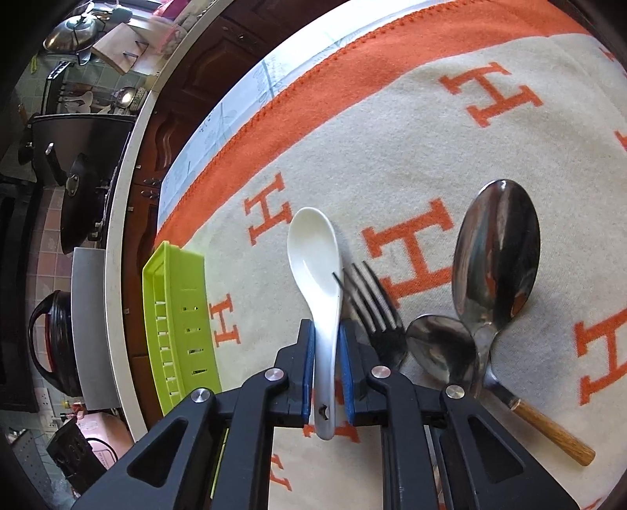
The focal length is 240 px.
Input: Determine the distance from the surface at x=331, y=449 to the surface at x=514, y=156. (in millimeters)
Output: 205 mm
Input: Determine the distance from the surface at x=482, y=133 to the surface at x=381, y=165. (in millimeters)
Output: 61 mm
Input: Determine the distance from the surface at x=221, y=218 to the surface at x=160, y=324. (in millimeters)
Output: 178 mm
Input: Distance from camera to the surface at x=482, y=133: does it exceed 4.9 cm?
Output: yes
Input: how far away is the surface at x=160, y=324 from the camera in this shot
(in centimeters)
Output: 26.1 cm
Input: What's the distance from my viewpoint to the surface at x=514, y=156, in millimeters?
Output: 80 mm
